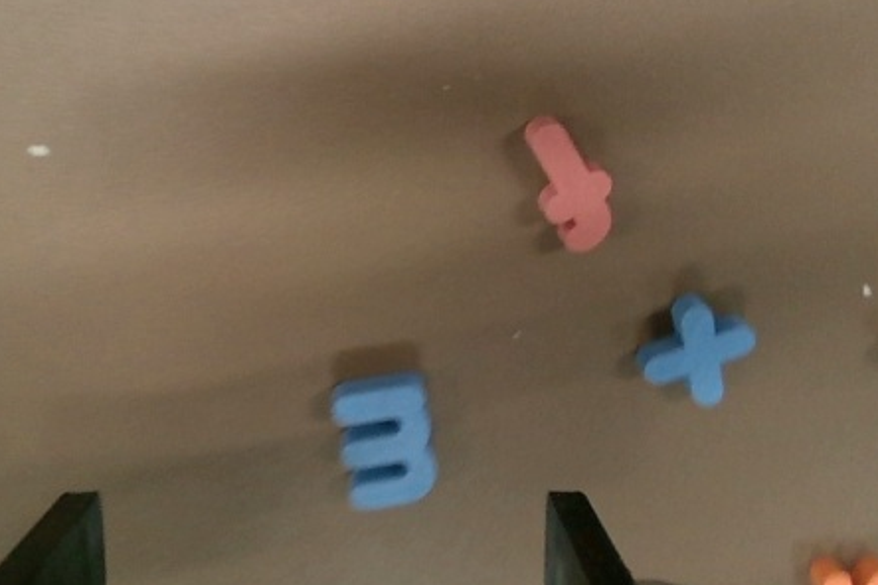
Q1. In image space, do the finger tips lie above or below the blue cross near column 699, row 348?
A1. In the picture, the finger tips are below the blue cross near column 699, row 348.

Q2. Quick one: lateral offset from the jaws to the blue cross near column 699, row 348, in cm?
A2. 9.8 cm to the right or so.

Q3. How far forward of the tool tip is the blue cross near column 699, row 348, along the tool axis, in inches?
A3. Close to 1.7 in.

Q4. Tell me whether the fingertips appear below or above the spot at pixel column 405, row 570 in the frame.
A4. The fingertips appear above the spot at pixel column 405, row 570 in the frame.

